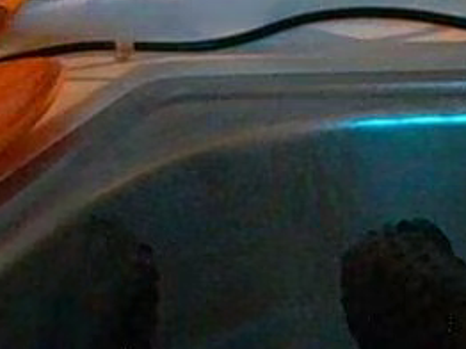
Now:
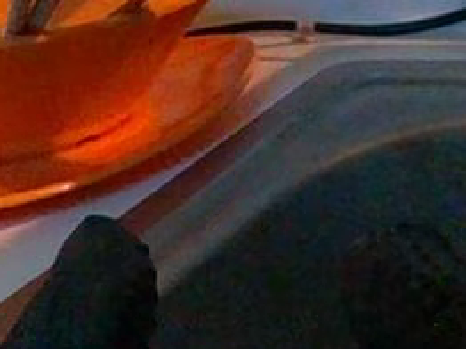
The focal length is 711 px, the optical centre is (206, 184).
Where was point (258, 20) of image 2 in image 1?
[76, 42]
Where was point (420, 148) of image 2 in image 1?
[213, 161]
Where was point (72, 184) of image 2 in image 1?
out of view
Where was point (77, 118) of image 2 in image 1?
out of view
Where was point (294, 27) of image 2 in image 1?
[113, 47]
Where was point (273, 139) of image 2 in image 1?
[73, 161]
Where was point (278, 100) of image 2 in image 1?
[86, 121]
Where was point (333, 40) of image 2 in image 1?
[152, 57]
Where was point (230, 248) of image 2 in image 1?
[15, 272]
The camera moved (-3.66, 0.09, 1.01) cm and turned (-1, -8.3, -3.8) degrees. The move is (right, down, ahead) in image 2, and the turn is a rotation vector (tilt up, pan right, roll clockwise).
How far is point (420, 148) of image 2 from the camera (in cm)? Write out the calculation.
Match in image 1: (213, 161)
Lens distortion: small
Corrected for the turn = (213, 161) rotated by (1, 8.3, 3.8) degrees = (319, 152)
Parallax in x = 319 - 420 = -101 px
Pixels from centre = 319 - 206 = 113 px
Depth = (focal length * move right - pixels from centre * move ahead) / parallax = (711 * (-3.66) - 113 * 1.01) / (-101) = (-2602.26 - 114.13) / (-101) = -2716.39 / (-101) = 26.9 cm
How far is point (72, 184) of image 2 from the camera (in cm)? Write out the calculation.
Match in image 1: out of view, so can't triangulate
Estimated depth ≈ 23.9 cm
